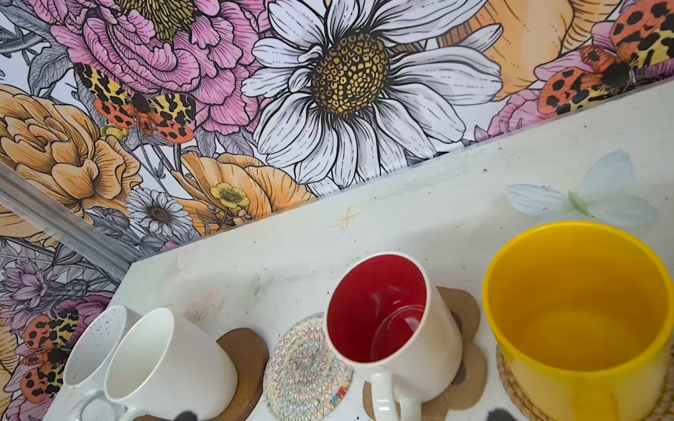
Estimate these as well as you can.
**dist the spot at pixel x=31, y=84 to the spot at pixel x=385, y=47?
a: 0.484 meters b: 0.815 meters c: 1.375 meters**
a

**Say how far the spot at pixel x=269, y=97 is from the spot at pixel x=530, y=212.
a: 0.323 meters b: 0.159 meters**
a

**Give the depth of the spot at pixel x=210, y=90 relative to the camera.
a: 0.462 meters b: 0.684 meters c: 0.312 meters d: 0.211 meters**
a

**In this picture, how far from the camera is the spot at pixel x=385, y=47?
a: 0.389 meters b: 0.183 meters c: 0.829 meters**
a

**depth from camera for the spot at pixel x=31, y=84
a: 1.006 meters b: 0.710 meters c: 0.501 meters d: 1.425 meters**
c

